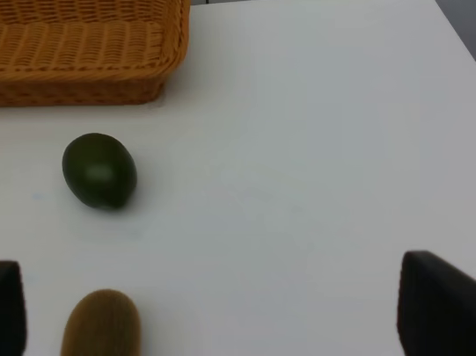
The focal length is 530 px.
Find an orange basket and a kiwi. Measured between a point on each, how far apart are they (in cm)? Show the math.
Orange basket: at (46, 91), depth ≈ 53.2 cm
Kiwi: at (102, 323), depth ≈ 35.0 cm
Offset across the image ≈ 19.2 cm
Depth offset = 53.2 - 35.0 = 18.2 cm
Total distance = √(offset across the image² + depth offset²) = √(19.2² + 18.2²) = 26.5 cm
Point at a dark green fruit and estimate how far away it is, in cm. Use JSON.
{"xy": [98, 170], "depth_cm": 42.9}
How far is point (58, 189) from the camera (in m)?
0.486
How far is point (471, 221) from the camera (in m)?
0.440
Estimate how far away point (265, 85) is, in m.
0.572
